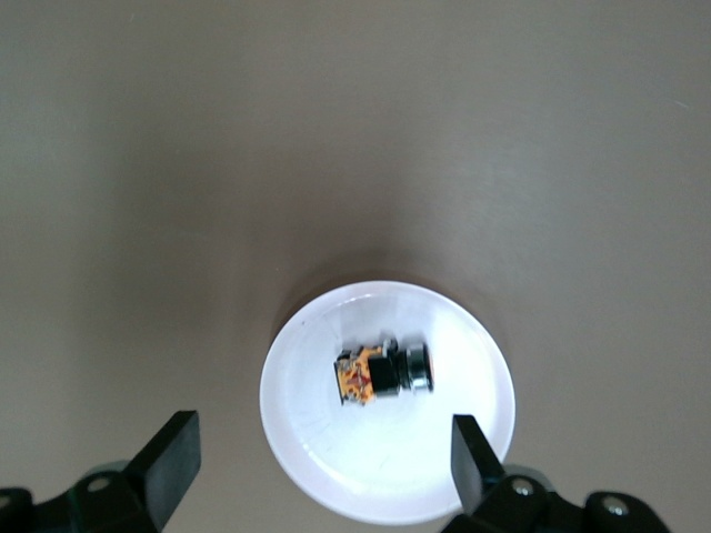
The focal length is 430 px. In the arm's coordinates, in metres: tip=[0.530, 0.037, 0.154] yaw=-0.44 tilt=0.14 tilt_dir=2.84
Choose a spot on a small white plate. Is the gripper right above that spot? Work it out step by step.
Small white plate: at (371, 461)
Going straight down, the gripper lands at: (370, 321)
Gap right in the image ~ -0.001 m
Gap up in the image ~ -0.111 m
Image right, in the arm's axes = (cos(yaw), sin(yaw)) = (cos(-0.44), sin(-0.44)) = (0.905, -0.426)
Image up, in the arm's axes = (-sin(yaw), cos(yaw)) = (0.426, 0.905)
Move = gap right * image right + gap up * image up = -0.001 * (0.905, -0.426) + (-0.111) * (0.426, 0.905) = (-0.048, -0.100) m
New position = tip + move = (0.530, 0.037) + (-0.048, -0.100) = (0.482, -0.063) m
Length of the move = sqrt((-0.048)**2 + (-0.100)**2) = 0.111 m
Lined up (within 0.02 m)? 0.111 >= 0.02, so no
